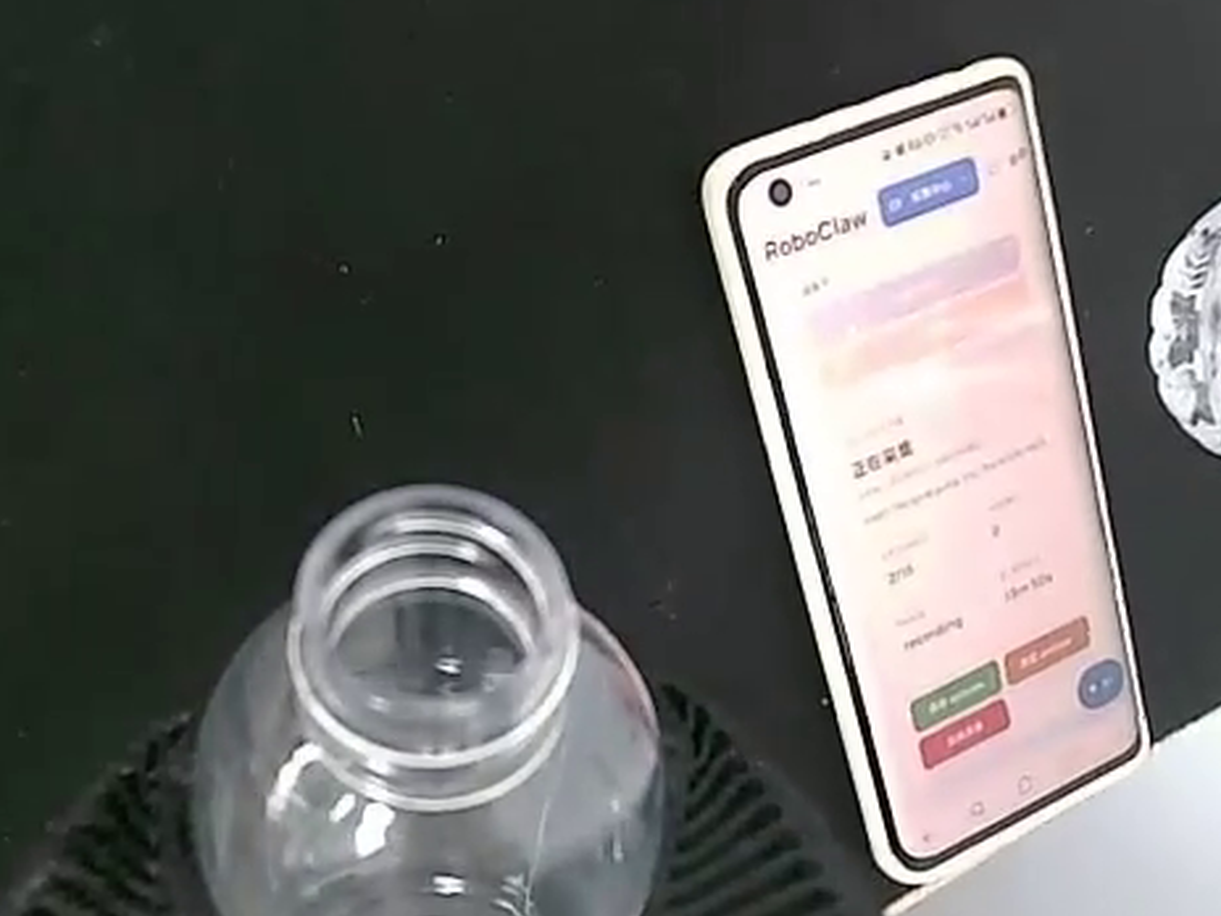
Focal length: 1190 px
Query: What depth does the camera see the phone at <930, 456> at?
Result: Approximately 24.4 cm.
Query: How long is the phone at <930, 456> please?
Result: Approximately 15.8 cm.
